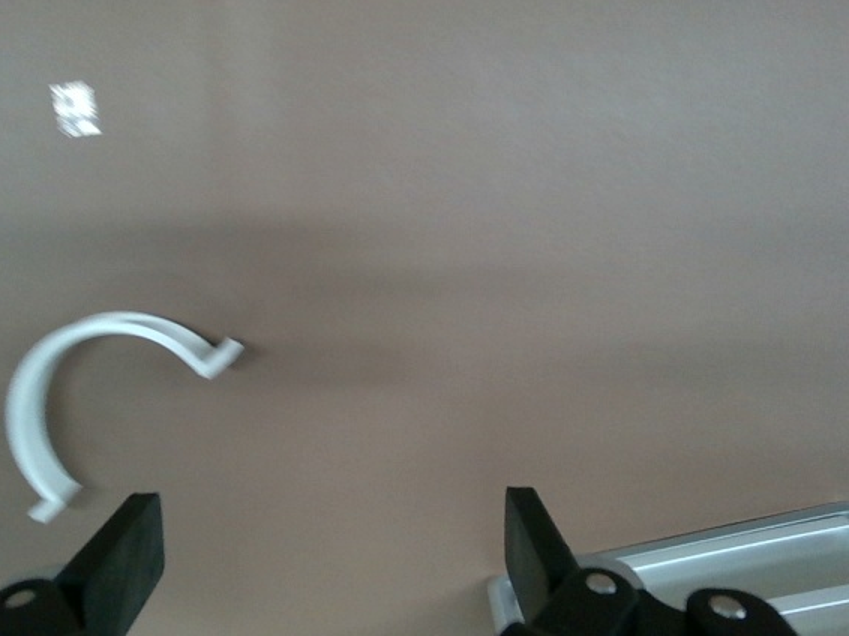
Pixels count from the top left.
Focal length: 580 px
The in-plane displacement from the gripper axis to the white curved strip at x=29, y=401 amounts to 23.8 cm to the left and 4.5 cm down.
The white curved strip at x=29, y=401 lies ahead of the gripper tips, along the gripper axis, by 24.7 cm.
